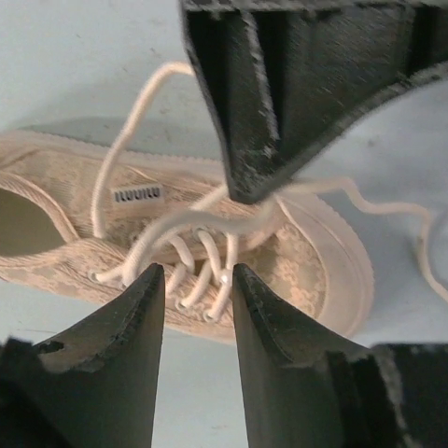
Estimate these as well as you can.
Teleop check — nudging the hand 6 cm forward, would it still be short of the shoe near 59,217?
no
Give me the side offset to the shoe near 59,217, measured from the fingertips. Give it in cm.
6.3 cm to the left
